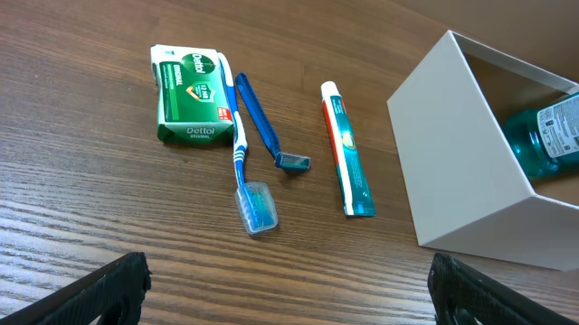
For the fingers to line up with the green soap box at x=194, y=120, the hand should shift 0.070 metres to the left.
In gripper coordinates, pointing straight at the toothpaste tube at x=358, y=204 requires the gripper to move down.
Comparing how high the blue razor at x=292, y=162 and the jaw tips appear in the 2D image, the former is higher.
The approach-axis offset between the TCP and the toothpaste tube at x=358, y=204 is 0.136 metres.
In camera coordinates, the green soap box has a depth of 0.214 metres.
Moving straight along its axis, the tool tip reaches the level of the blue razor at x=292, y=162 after 0.150 metres.
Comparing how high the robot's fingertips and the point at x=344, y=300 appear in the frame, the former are higher.
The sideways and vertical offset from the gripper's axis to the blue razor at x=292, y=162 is 0.002 metres to the right and 0.036 metres down.
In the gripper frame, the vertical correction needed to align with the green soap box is 0.006 metres up.
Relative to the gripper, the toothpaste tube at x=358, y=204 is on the right.
